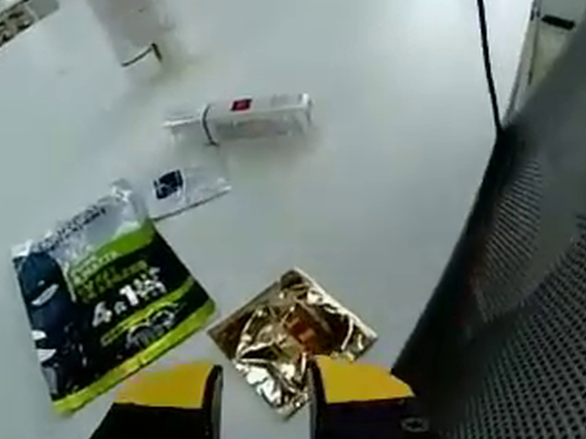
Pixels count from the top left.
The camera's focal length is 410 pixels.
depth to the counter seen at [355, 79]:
347 millimeters
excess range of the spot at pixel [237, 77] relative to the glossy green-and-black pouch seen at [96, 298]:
155 millimeters
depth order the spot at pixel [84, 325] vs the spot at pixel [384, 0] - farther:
The spot at pixel [384, 0]
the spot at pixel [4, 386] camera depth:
193 millimeters
